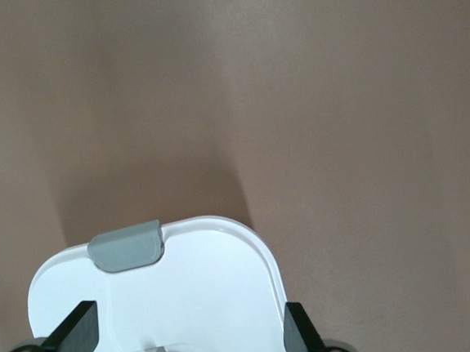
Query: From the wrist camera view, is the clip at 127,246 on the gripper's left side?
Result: yes
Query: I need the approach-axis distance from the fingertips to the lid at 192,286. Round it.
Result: around 10 cm
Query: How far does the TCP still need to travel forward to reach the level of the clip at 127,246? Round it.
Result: around 10 cm
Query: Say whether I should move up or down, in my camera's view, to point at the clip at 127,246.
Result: up
